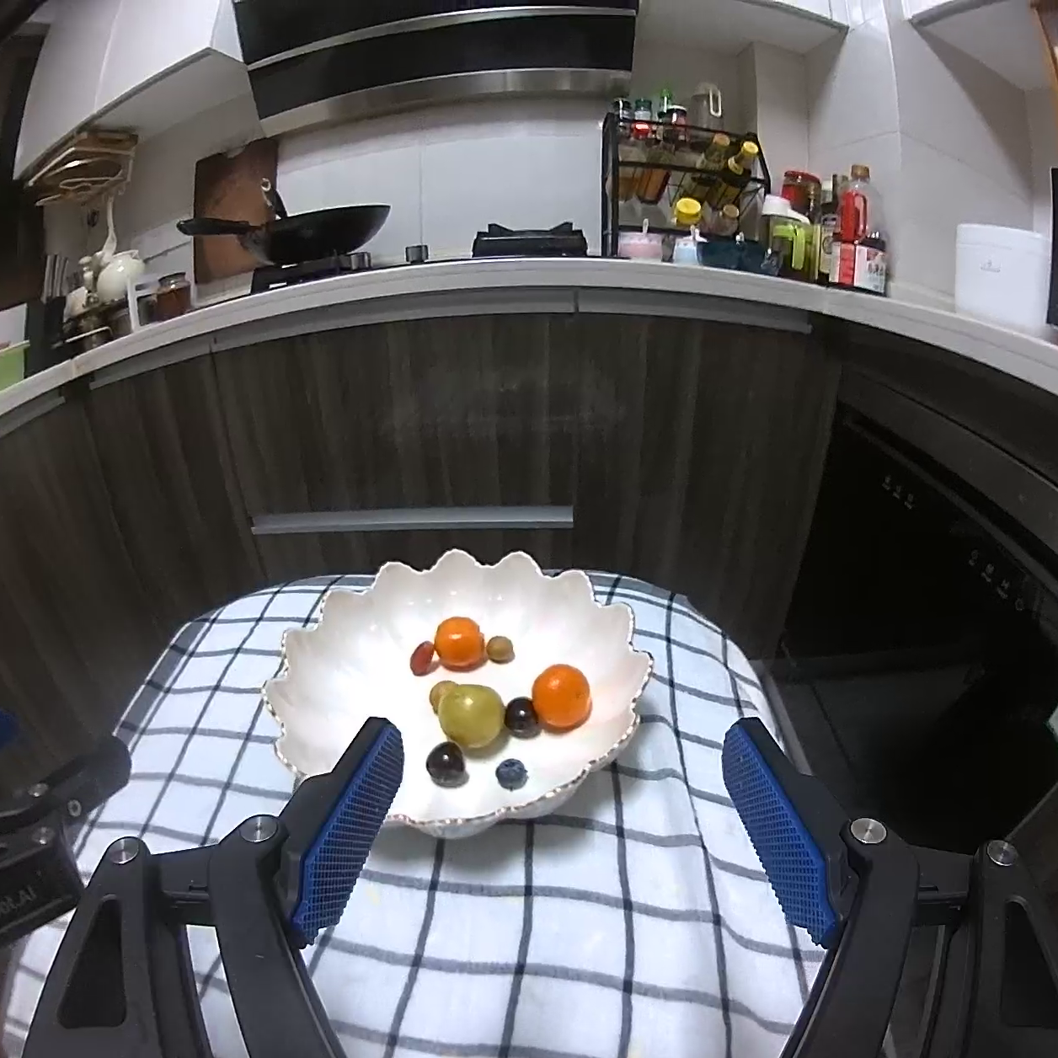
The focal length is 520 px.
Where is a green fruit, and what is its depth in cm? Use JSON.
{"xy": [468, 708], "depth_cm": 34.7}
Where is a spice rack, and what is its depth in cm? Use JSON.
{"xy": [627, 138], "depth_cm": 75.0}
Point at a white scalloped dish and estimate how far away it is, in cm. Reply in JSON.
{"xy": [346, 667], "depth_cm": 41.4}
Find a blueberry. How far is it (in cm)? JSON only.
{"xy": [510, 773], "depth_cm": 33.4}
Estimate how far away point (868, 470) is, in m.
0.610
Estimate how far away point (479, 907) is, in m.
0.268
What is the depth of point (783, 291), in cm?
60.8
